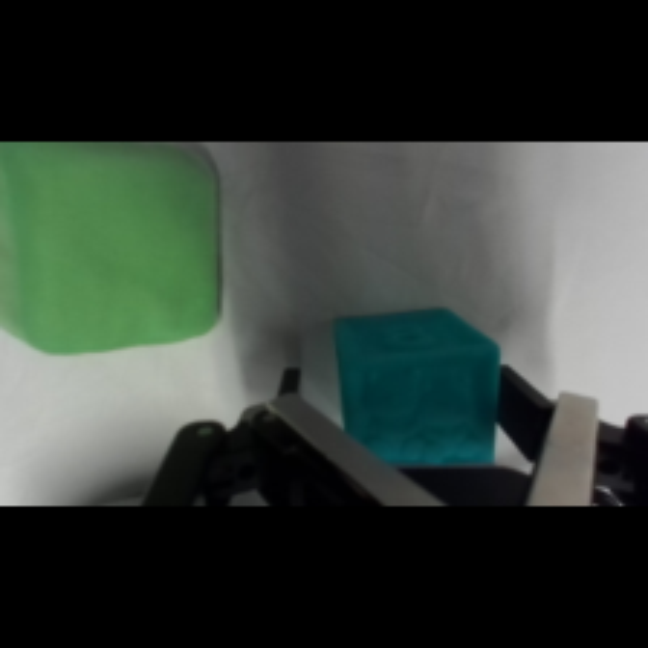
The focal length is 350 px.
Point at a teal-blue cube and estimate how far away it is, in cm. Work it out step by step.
Location: (418, 389)
Edge pixels: (342, 387), (499, 387)
Apparent size = 499 - 342 = 157 px
True size ≈ 5.6 cm
Depth = focal length × true size / apparent size = 350 × 5.6 / 157 = 12.5 cm
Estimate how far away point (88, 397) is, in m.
0.17
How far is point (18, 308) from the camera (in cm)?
11.3
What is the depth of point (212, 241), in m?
0.13
